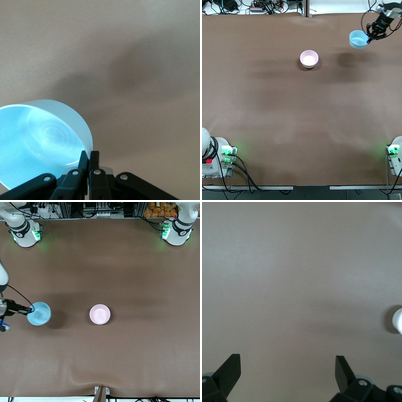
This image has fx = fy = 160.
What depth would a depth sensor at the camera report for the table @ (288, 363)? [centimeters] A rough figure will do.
63
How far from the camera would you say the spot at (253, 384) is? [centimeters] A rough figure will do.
63
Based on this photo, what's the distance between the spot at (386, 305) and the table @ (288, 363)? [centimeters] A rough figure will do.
45
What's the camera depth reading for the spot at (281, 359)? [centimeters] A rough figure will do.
63
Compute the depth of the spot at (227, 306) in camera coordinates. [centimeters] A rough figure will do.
58
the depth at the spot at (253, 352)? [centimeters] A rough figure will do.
61
